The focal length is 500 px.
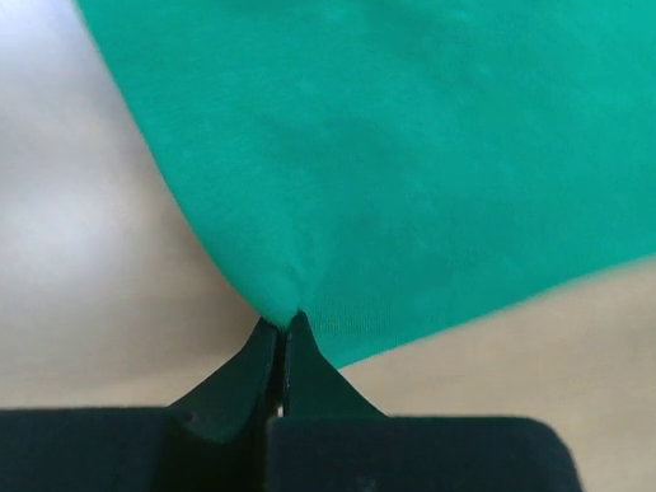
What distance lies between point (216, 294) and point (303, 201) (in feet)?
0.129

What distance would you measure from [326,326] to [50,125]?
0.314 feet

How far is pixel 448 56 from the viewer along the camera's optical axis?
5.46 inches

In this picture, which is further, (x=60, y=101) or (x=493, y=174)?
(x=493, y=174)

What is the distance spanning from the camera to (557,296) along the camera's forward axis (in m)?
0.182

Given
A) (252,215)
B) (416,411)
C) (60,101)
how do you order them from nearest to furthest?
1. (60,101)
2. (252,215)
3. (416,411)

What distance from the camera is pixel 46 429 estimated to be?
3.2 centimetres

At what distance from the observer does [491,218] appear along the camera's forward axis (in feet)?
0.523

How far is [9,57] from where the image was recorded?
11.4cm

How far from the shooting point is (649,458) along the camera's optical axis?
0.774 ft

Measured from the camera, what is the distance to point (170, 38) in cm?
12.1

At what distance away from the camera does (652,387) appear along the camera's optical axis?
0.215 meters

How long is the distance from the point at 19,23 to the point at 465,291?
0.147m

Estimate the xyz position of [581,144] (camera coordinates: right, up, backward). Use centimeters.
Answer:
(7.9, 3.2, -15.8)

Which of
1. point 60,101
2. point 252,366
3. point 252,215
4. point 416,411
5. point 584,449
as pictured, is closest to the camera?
point 252,366

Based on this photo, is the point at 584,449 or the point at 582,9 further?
the point at 584,449

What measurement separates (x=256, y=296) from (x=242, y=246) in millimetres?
18

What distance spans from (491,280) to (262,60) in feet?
0.335

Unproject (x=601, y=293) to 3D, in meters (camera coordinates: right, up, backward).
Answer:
(0.101, -0.017, -0.187)

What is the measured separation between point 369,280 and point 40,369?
0.105 meters

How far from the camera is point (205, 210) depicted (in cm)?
13.8

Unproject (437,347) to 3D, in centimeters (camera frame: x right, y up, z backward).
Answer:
(3.9, -3.7, -17.9)

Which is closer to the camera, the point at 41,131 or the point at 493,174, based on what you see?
the point at 41,131
